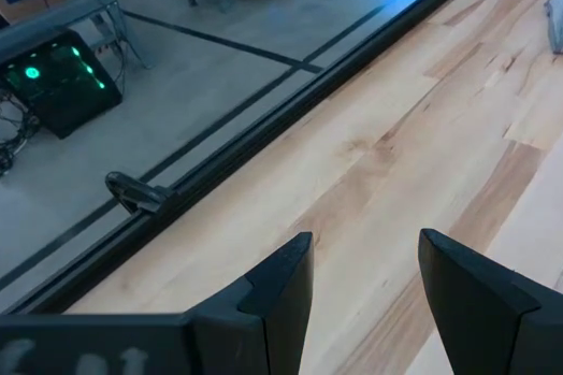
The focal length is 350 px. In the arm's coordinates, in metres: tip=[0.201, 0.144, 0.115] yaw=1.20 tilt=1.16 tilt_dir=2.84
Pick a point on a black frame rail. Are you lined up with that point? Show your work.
Black frame rail: pixel (255, 149)
Where the gripper would land if it went straight down: below the image
Error right in the image ~ -0.108 m
Error up in the image ~ 0.211 m
Image right, in the arm's axes = (cos(yaw), sin(yaw)) = (cos(1.20), sin(1.20)) = (0.362, 0.932)
Image up, in the arm's axes = (-sin(yaw), cos(yaw)) = (-0.932, 0.362)
Move = error right * image right + error up * image up = -0.108 * (0.362, 0.932) + 0.211 * (-0.932, 0.362) = (-0.236, -0.024) m
Goal = tip + move = (0.201, 0.144) + (-0.236, -0.024) = (-0.035, 0.120) m
Length of the move = sqrt((-0.236)**2 + (-0.024)**2) = 0.237 m
Lined up (within 0.02 m)? 0.237 >= 0.02, so no
